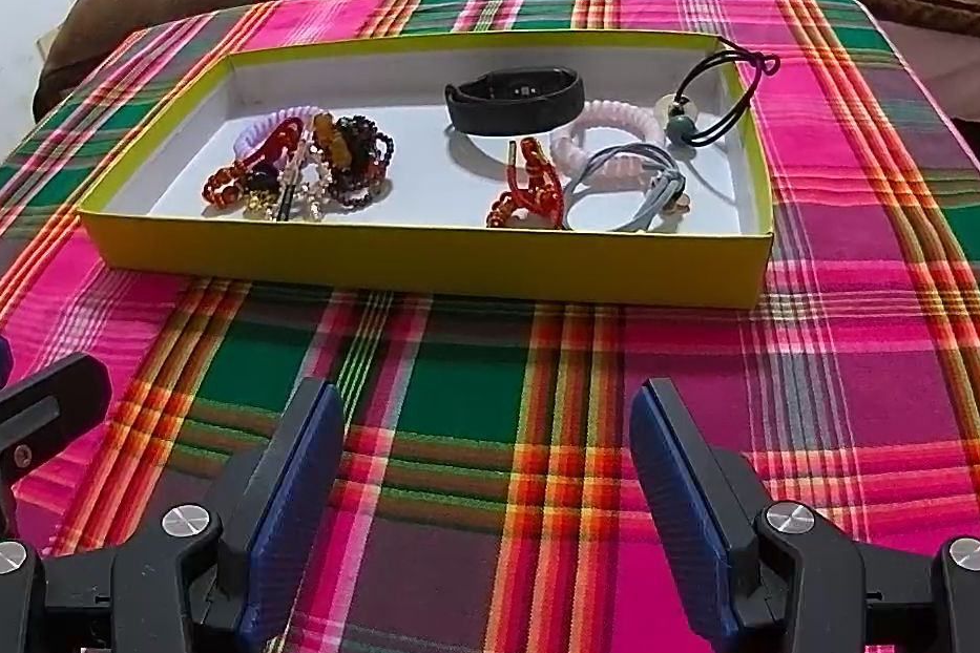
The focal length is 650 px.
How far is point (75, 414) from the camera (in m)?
0.126
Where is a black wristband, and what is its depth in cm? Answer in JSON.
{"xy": [506, 106], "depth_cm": 27.1}
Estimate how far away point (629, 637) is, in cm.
13.4
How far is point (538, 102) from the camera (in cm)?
26.8
